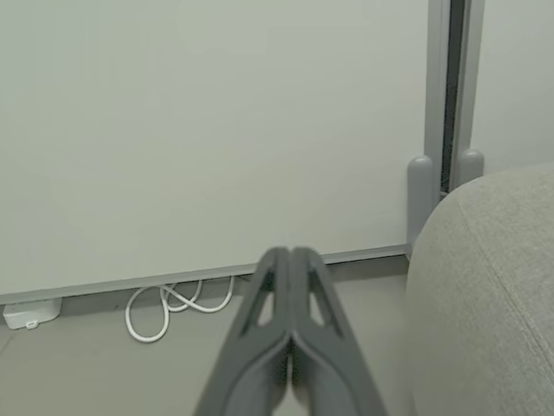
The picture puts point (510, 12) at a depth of 0.653 m.
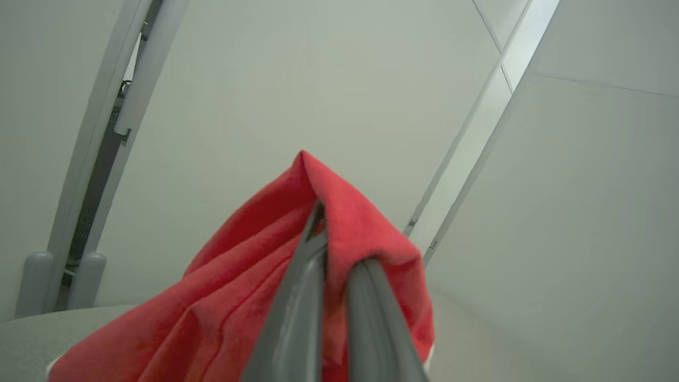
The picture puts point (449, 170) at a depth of 1.109 m.
